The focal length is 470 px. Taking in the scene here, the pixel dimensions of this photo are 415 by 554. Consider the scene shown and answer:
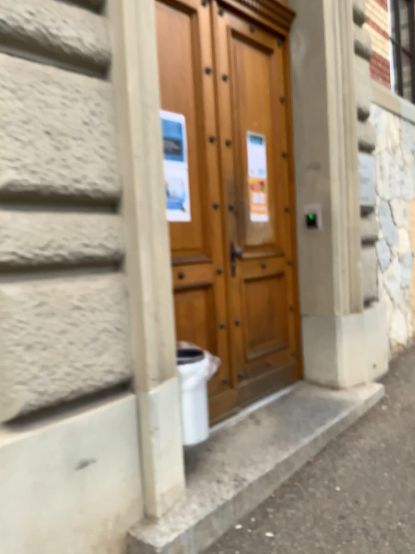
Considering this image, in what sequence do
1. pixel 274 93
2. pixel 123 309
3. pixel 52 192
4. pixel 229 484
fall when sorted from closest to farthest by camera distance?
pixel 52 192 → pixel 123 309 → pixel 229 484 → pixel 274 93

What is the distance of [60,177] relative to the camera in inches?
66.5

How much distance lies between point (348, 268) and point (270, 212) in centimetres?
72

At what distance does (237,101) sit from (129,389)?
6.92ft

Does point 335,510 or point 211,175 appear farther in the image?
point 211,175

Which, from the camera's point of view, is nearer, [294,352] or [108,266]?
[108,266]

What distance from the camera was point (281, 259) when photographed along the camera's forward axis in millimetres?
3551

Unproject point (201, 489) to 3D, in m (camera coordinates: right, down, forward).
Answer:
(-0.03, 1.01, 2.16)

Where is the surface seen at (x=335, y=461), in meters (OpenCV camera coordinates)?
(0.73, 1.08, 2.67)

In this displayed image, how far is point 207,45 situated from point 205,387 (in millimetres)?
2095

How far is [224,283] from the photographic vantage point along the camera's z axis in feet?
9.86

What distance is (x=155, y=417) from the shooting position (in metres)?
2.00

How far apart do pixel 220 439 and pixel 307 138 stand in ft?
7.26

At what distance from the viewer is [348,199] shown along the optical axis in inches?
137

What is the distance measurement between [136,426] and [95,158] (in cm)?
109

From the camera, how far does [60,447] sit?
1.68 metres

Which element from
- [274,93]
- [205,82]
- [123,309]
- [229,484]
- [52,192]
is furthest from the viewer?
[274,93]

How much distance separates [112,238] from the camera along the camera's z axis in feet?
6.13

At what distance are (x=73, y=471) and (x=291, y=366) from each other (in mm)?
2187

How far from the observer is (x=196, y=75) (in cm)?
282

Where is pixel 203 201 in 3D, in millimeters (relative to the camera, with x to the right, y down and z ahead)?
(-21, -425, 2855)

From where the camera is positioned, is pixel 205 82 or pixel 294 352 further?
pixel 294 352

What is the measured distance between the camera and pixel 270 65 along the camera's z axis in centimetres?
349
